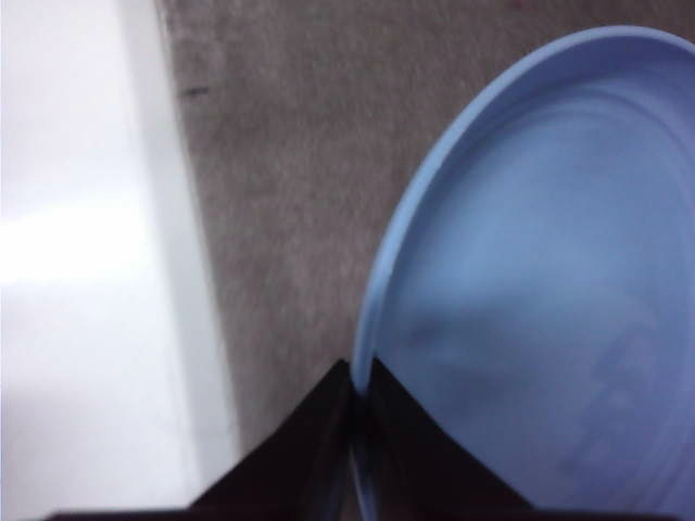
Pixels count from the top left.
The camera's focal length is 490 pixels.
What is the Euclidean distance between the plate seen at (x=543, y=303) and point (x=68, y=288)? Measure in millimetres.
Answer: 168 mm
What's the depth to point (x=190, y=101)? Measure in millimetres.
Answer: About 188 mm from the camera.
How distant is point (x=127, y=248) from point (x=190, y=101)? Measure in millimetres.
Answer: 60 mm or so.
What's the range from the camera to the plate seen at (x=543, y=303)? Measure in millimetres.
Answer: About 173 mm from the camera.
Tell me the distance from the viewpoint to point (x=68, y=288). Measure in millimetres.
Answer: That's 175 mm.
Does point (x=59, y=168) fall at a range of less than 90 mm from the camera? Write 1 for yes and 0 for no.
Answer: 0
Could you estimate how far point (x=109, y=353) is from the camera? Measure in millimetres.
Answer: The depth is 175 mm.
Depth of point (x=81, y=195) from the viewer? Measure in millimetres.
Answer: That's 178 mm.
